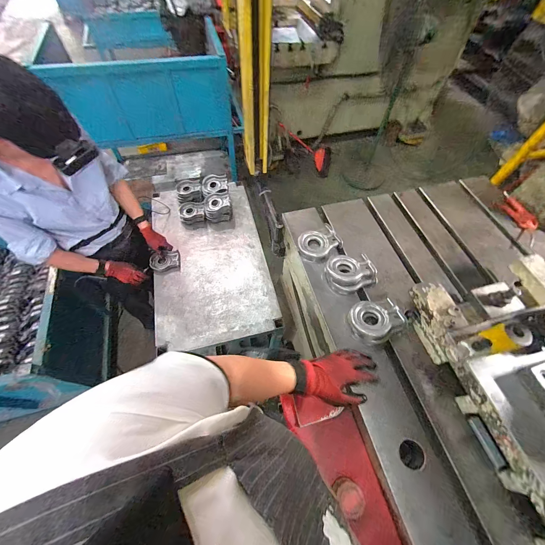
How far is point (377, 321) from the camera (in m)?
0.610
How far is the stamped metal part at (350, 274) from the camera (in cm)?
70.8
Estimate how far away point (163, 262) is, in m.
1.119
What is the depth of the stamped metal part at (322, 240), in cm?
75.6
